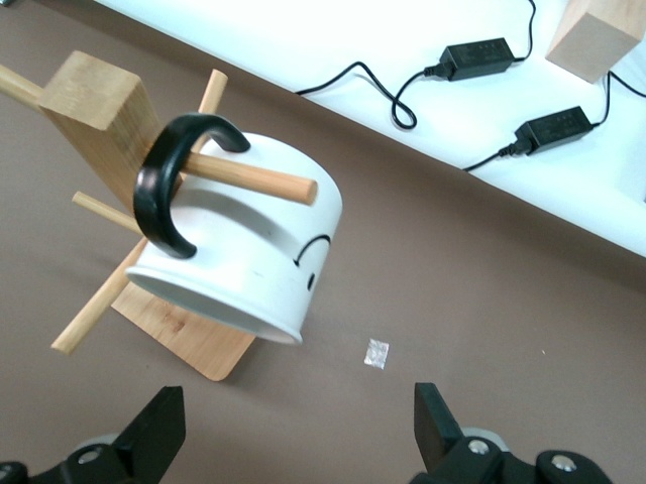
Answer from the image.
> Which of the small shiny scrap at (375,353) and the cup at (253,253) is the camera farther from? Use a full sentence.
Between the small shiny scrap at (375,353) and the cup at (253,253), the one lying at greater depth is the small shiny scrap.
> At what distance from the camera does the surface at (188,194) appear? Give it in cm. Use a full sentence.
Measured from the camera, the surface at (188,194) is 18.0 centimetres away.
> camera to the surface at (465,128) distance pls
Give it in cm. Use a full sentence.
The surface at (465,128) lies at roughly 59.3 centimetres from the camera.
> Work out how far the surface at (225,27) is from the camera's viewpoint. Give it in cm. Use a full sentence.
The distance between the lens and the surface at (225,27) is 58.1 centimetres.
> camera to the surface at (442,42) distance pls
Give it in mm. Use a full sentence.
Seen from the camera, the surface at (442,42) lies at a depth of 636 millimetres.
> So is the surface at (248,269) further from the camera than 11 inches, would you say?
no
